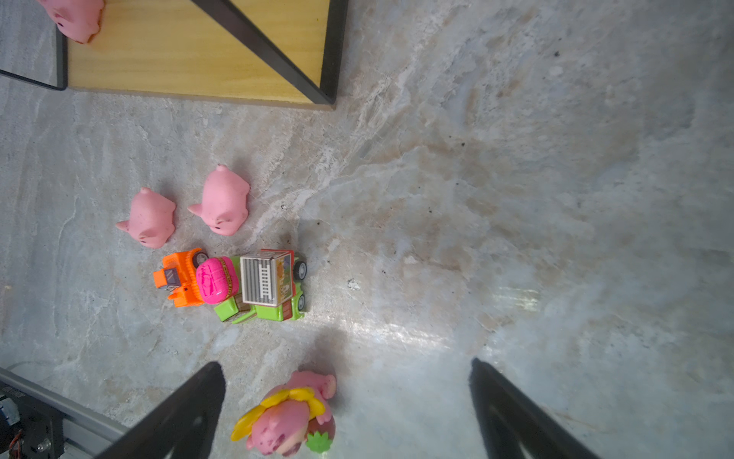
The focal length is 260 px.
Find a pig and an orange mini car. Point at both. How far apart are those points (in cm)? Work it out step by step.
Pig: pixel (149, 225), depth ≈ 21.1 cm
Orange mini car: pixel (174, 278), depth ≈ 19.9 cm
Gap across the image ≈ 4.8 cm
Depth gap = 21.1 - 19.9 = 1.2 cm
Straight-line distance = √(gap across the image² + depth gap²) = √(4.8² + 1.2²) = 4.9 cm
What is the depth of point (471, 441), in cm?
16.3
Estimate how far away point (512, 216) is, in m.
0.15
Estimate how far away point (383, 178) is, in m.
0.17
